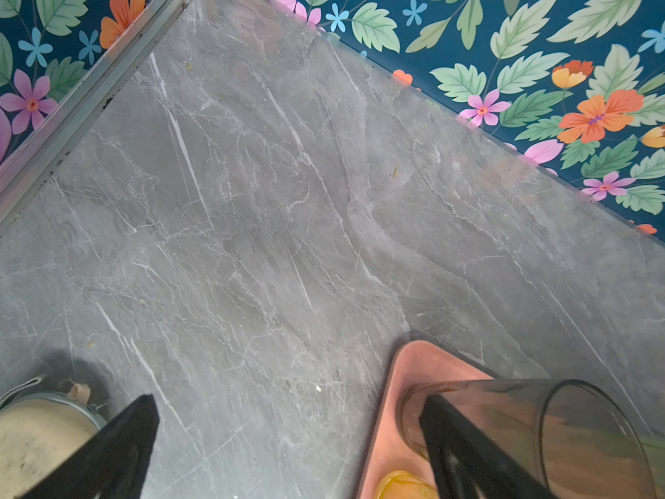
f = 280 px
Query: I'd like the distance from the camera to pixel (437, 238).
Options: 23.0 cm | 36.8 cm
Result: 36.8 cm
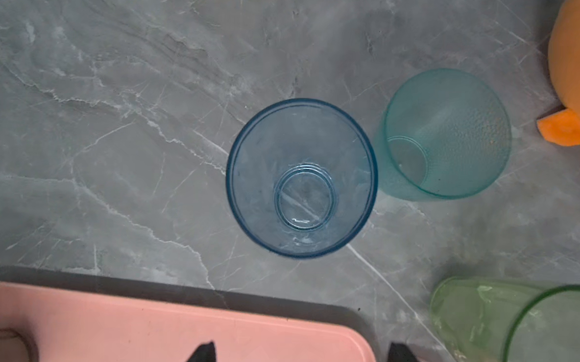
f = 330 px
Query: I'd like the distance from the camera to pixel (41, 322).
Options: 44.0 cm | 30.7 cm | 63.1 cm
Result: 30.7 cm
